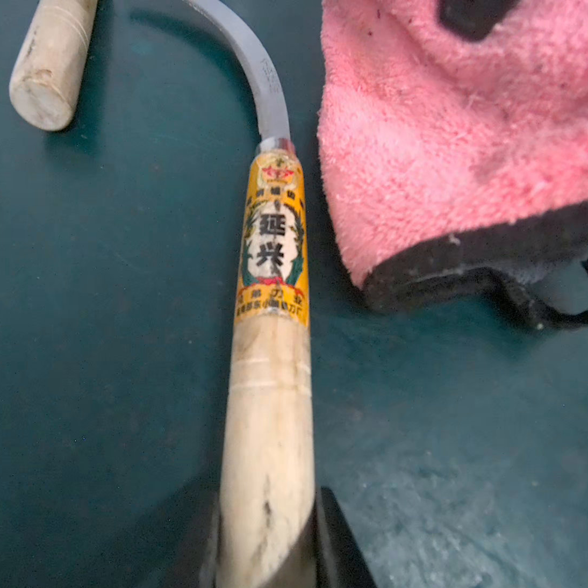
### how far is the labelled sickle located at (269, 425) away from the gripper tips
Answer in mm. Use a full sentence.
The distance from the fingertips to the labelled sickle located at (269, 425) is 33 mm.

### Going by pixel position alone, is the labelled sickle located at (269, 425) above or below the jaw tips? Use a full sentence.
In the image, the labelled sickle located at (269, 425) is above the jaw tips.

